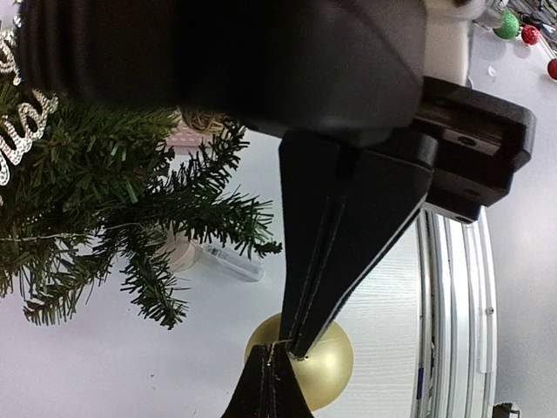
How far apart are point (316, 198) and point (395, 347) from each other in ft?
1.075

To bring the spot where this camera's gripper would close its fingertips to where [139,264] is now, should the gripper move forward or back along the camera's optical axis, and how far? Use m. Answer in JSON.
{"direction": "forward", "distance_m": 0.086}

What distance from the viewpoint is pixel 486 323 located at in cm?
30.3

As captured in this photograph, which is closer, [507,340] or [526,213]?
[507,340]

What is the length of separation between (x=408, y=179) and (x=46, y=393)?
54.1 cm

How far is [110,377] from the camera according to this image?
31.9 cm

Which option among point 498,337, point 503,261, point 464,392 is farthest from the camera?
point 503,261

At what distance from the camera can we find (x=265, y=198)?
0.407m

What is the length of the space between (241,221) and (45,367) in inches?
17.03

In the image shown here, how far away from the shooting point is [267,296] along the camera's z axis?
1.166 feet

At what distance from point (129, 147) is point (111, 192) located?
0.034 metres

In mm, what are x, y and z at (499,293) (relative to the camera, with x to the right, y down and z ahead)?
(326, 127, 320)

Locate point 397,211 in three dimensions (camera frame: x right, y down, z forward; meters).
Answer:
(0.034, 0.002, 0.075)

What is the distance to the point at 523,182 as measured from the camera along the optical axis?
15.07 inches

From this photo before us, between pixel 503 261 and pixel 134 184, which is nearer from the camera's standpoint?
pixel 134 184

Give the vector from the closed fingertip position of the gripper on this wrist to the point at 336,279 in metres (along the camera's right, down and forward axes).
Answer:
(0.020, -0.030, -0.006)

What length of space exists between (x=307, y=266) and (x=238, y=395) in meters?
0.044

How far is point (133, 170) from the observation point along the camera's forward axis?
0.122m

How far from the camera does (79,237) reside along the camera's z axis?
0.451 ft

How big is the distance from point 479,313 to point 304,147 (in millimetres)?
388

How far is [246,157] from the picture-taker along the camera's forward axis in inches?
17.13

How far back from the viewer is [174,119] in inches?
5.00

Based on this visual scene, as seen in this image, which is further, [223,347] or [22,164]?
[223,347]

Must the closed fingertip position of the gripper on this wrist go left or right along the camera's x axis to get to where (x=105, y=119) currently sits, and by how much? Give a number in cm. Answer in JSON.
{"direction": "left", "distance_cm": 7.1}

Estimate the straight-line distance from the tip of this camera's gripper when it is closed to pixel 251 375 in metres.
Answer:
0.022

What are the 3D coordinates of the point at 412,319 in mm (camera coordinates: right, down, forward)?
(183, 147, 331)

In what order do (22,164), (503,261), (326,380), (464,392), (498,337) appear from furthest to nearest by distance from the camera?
(503,261) → (498,337) → (464,392) → (326,380) → (22,164)
